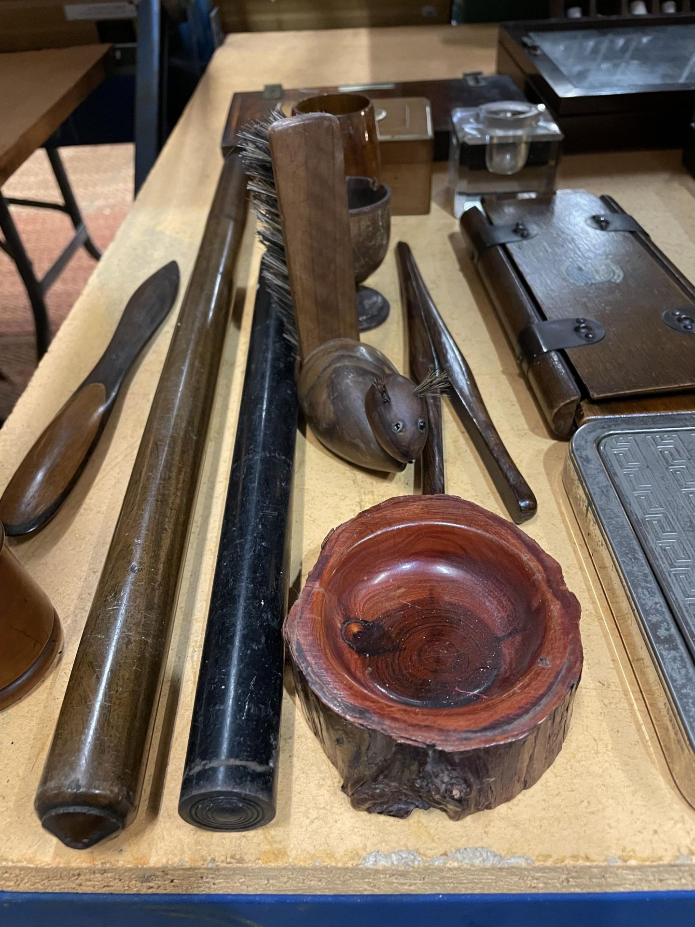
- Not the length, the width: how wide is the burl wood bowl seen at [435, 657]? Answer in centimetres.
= 12.8
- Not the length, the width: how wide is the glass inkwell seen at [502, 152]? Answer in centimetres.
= 7.7
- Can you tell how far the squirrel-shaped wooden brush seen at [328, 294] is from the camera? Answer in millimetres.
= 549
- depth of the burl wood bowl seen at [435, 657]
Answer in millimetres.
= 422
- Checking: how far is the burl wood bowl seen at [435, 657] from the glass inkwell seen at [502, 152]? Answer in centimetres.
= 47.4
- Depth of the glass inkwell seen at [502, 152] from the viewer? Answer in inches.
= 29.2
